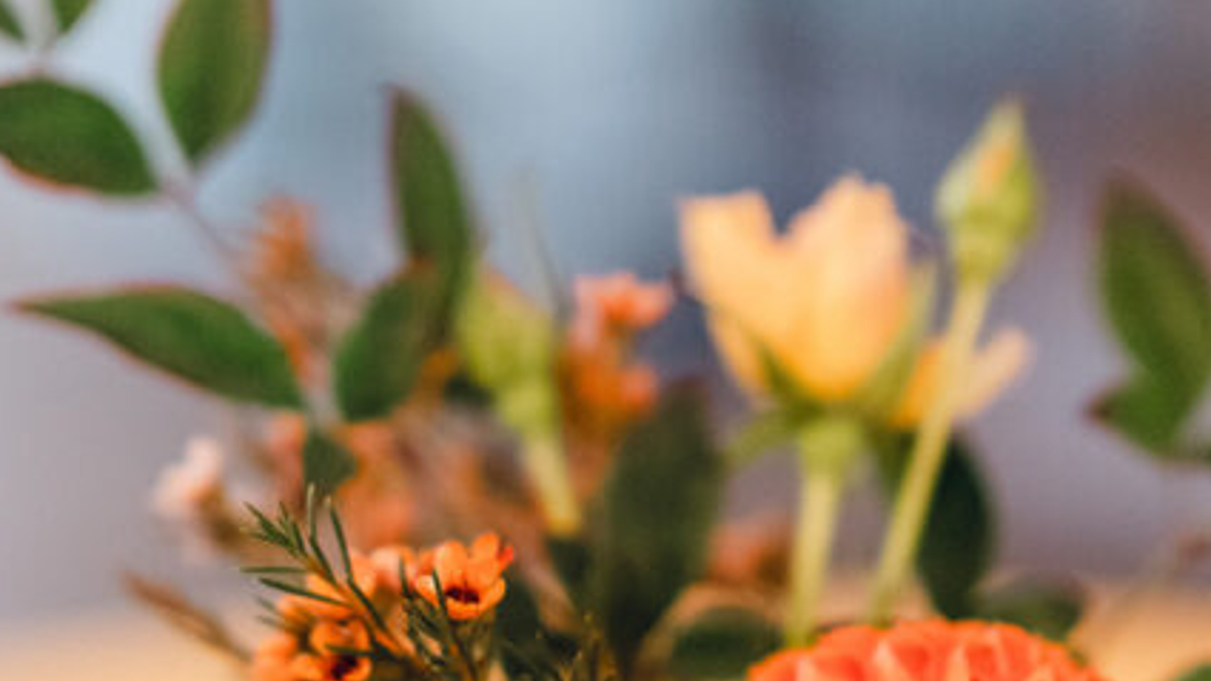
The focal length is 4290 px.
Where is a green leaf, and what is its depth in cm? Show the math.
Position in the image: (651, 520)
Edge pixels: (614, 653), (690, 388)
Size in the image = √((690 - 614)² + (653 - 388)²) = 276 px
True size ≈ 3.1 cm
Depth = focal length · true size / size in the image = 4290 · 3.1 / 276 = 48.2 cm
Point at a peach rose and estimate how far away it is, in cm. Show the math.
Position in the image: (824, 297)
Edge pixels: (679, 223), (1004, 386)
Size in the image = √((1004 - 679)² + (386 - 223)²) = 364 px
True size ≈ 4.0 cm
Depth = focal length · true size / size in the image = 4290 · 4.0 / 364 = 47.1 cm
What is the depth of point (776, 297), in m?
0.473
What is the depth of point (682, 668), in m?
0.478
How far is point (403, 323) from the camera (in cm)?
47.9
